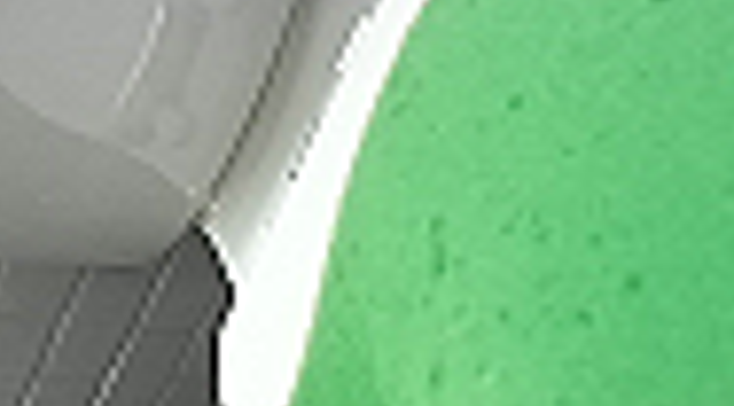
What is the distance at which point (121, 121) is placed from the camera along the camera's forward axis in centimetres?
43.0

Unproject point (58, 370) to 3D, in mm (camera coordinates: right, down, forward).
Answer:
(-348, 191, 784)

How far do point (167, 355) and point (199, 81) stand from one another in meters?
0.509

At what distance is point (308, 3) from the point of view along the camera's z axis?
46.0 cm

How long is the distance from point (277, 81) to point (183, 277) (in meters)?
0.396

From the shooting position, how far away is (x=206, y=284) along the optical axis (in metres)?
0.821

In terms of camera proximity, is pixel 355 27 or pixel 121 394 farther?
pixel 121 394

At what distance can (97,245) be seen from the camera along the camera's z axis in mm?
500

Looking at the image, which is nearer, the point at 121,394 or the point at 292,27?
the point at 292,27

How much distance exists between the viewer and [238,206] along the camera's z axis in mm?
485

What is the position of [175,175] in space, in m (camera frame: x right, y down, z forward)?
(-0.127, -0.017, 0.471)

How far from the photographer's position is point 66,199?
0.450 m

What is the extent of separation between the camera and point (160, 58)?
1.388ft

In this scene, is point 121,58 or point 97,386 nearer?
point 121,58

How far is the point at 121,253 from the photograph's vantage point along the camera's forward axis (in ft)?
1.701

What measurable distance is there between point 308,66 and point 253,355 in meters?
0.187

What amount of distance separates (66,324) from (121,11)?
46.3 cm
